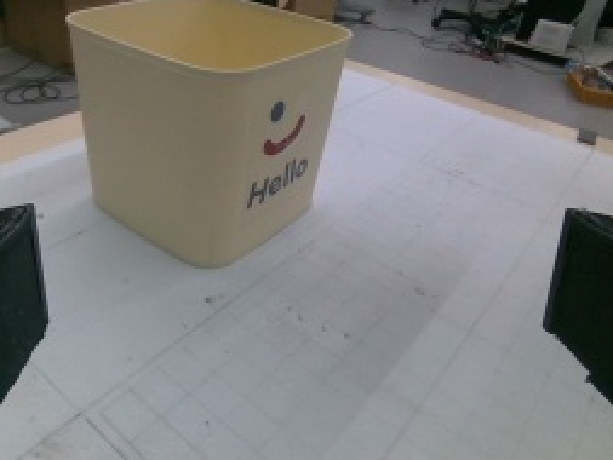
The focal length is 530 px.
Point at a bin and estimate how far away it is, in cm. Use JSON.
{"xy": [209, 71], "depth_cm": 29.1}
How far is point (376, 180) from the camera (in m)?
0.522
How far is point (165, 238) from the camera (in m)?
0.374
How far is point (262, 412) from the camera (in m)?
0.272
